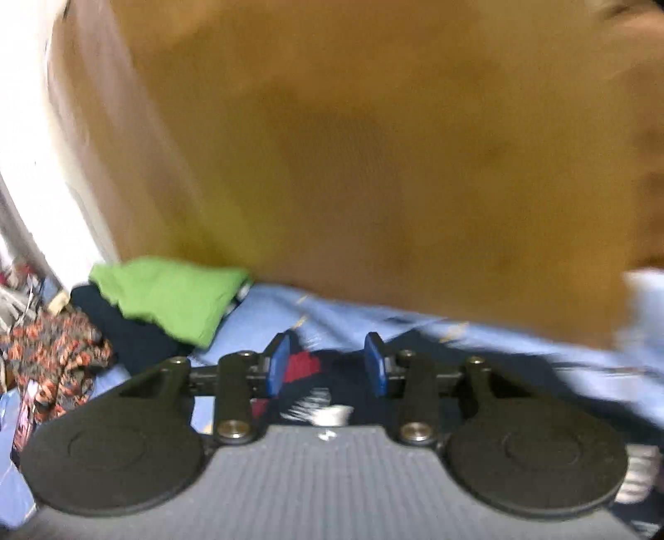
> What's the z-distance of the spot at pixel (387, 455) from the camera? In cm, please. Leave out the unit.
4.9
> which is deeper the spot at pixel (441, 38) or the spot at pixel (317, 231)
spot at pixel (317, 231)
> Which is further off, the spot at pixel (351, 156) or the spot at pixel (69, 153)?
spot at pixel (69, 153)
